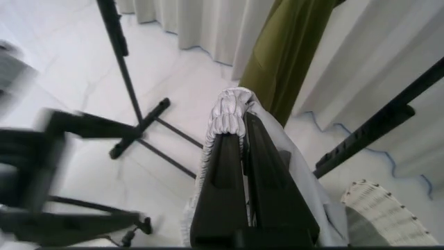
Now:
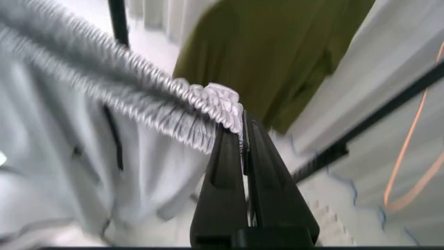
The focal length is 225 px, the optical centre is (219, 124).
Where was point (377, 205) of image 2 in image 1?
[420, 175]
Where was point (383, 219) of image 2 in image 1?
[428, 187]
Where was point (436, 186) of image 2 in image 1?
out of view
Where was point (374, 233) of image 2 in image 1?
[421, 204]
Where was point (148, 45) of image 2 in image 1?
[145, 41]
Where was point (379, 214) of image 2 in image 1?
[423, 182]
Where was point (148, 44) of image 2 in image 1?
[144, 40]
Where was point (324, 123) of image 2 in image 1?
[349, 92]
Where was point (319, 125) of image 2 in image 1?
[344, 95]
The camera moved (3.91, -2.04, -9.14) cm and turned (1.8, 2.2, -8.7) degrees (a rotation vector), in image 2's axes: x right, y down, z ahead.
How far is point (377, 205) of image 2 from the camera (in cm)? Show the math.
Same point in image 1: (420, 175)
Lens distortion: small
With the camera's turn undone = (420, 175) rotated by (-1.8, -2.2, 8.7) degrees = (397, 209)
Disparity in x = 397 - 377 = 20 px
Pixels from centre = 397 - 219 = 178 px
Depth = (focal length · move right - pixels from centre · move ahead) / disparity = (225 · 3.91 - 178 · (-9.14)) / 20 = (879.75 - (-1626.92)) / 20 = 2506.67 / 20 = 125.3 cm
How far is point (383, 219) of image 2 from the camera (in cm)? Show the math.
Same point in image 1: (428, 187)
Lens distortion: too large to triangulate
Depth by eye ≈ 124.8 cm
